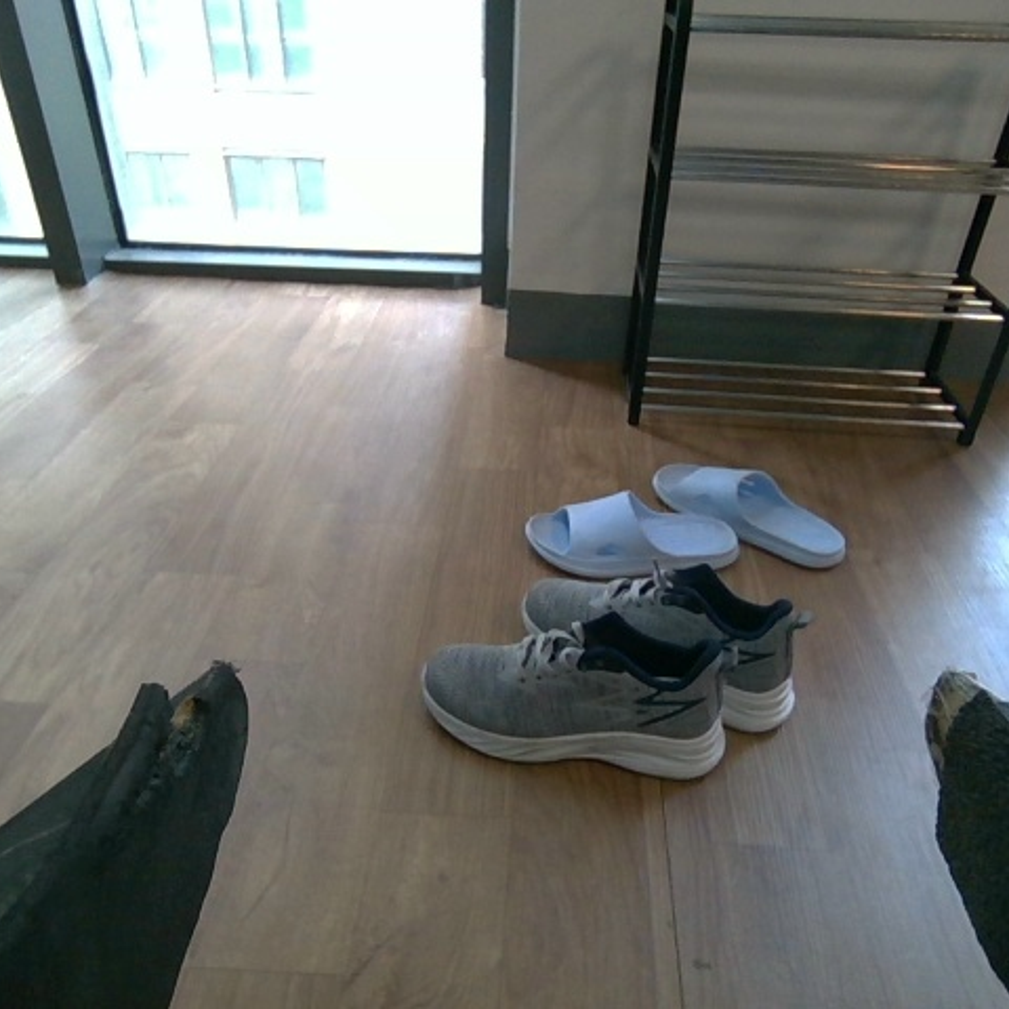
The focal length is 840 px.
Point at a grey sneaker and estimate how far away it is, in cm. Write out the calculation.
Pixel: (591, 692)
Opposite edges: (423, 672), (718, 704)
Size in the image = sqrt((718 - 423)^2 + (704 - 672)^2) = 297 px
True size ≈ 25.3 cm
Distance = focal length * true size / size in the image = 840 * 25.3 / 297 = 71.6 cm
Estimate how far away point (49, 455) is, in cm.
116.0
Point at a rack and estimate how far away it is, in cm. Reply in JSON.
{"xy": [940, 299], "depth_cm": 122.7}
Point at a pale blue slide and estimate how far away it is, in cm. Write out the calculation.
Pixel: (745, 499)
Opposite edges: (665, 466), (843, 547)
Size in the image = sqrt((843 - 665)^2 + (547 - 466)^2) = 196 px
True size ≈ 24.0 cm
Distance = focal length * true size / size in the image = 840 * 24.0 / 196 = 102.9 cm
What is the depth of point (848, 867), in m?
0.626
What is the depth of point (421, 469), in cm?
110.5
